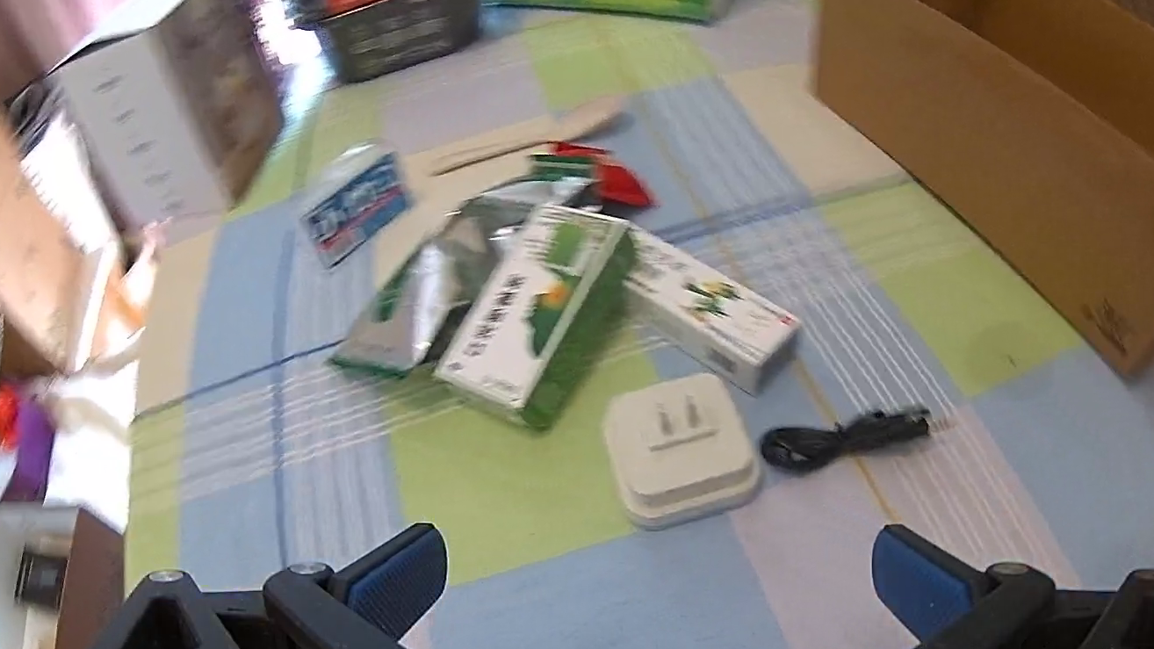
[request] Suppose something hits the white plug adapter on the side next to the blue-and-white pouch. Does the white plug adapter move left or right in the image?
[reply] right
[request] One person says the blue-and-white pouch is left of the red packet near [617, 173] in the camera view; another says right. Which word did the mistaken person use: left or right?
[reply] right
